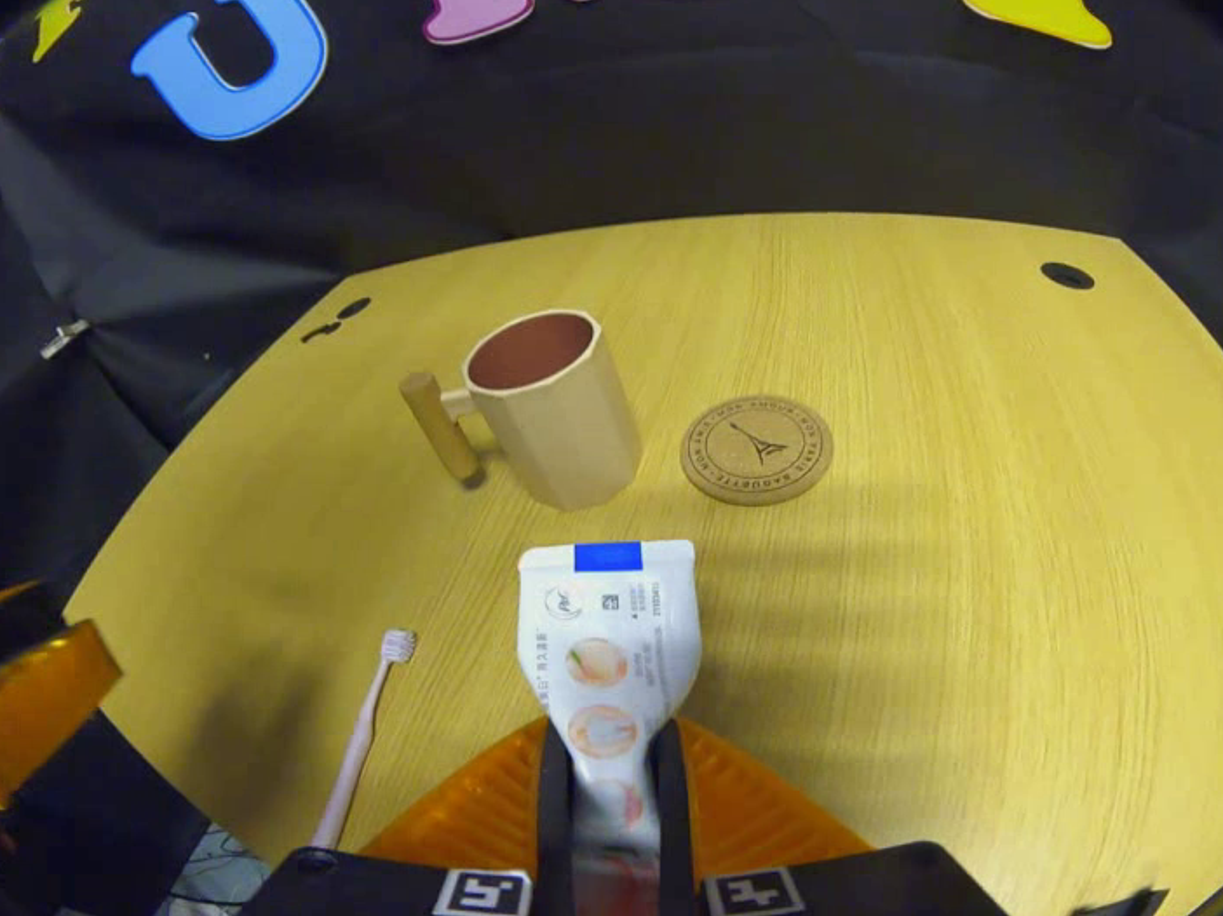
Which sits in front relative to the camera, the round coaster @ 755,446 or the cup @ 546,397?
the cup

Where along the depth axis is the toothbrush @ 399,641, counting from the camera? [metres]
0.287 metres

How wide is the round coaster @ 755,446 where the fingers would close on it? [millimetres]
91 millimetres

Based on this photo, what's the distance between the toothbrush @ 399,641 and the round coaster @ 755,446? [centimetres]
24.5 centimetres

